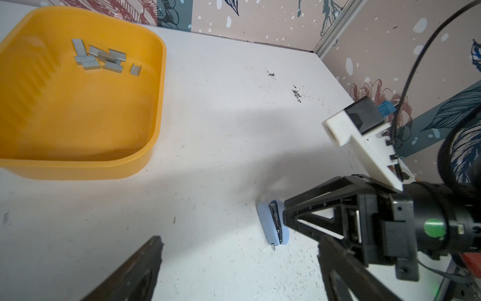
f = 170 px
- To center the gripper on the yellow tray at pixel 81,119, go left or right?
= left
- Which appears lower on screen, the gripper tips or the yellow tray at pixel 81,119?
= the gripper tips
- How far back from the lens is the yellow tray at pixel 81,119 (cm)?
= 24.0
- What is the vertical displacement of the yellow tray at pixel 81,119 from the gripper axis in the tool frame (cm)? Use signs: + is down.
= -1.2
